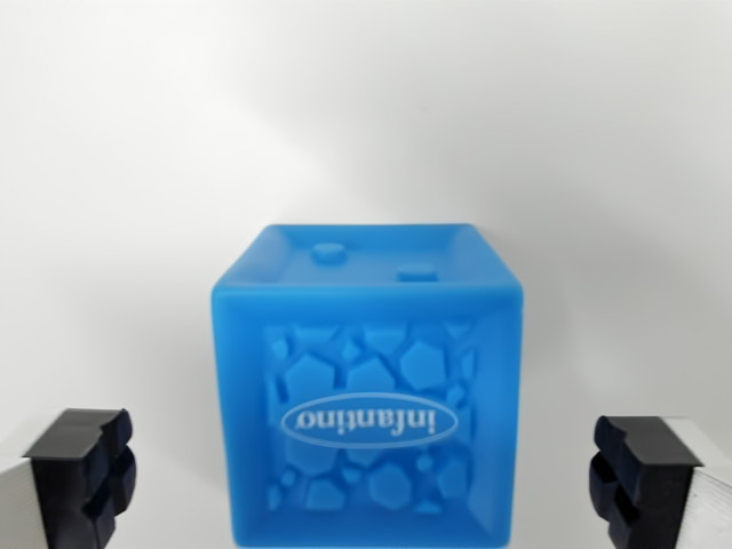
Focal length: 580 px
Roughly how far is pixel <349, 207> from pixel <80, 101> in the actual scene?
Close to 6.7 cm.
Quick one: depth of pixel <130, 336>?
Depth: 15.3 cm.
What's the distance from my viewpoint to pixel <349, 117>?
Somewhere near 13.8 cm.
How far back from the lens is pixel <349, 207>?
I'd say 14.4 cm.
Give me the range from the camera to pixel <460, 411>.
Close to 10.6 cm.
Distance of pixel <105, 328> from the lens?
I'd estimate 15.3 cm.
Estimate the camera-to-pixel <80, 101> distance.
13.7 cm, roughly.
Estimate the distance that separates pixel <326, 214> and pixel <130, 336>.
Close to 6.2 cm.
